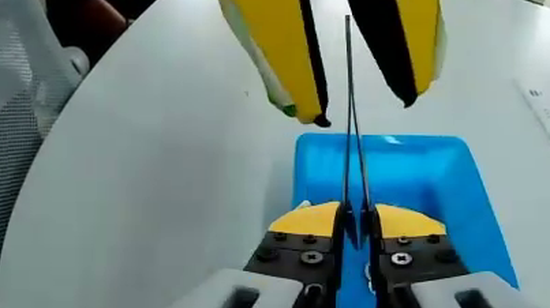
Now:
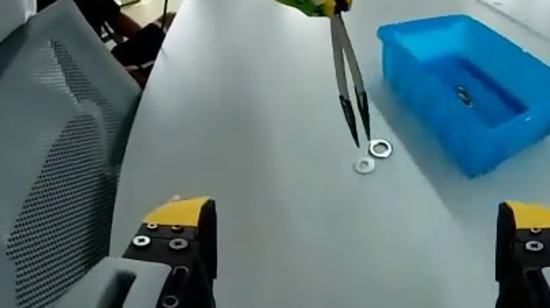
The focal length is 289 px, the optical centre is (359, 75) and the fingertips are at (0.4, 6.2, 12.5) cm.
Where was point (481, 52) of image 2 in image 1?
[452, 187]
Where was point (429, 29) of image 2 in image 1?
[396, 152]
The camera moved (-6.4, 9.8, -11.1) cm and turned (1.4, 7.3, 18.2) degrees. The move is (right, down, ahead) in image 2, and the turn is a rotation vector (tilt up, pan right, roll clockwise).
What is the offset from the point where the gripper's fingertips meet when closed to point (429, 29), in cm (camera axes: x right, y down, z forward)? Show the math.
In image 1: (396, 152)
Lens distortion: small
Corrected for the turn = (396, 152) rotated by (-1.4, -7.3, -18.2) degrees = (383, 149)
Disparity in y = 149 - 29 = 120 px
Pixels from centre = 149 - 75 = 74 px
Depth = (focal length * move down - pixels from centre * move ahead) / disparity = (289 * 9.8 - 74 * (-11.1)) / 120 = (2832.2 - (-821.4)) / 120 = 3653.6 / 120 = 30.4 cm
Right of the camera ~ 7.6 cm
Down from the camera ~ -5.0 cm
From the fingertips = (right, down, depth) - fingertips = (7.6, -5.0, 30.4) - (0.4, 6.2, 12.5) = (7.2, -11.2, 17.9) cm
Between the fingers? no
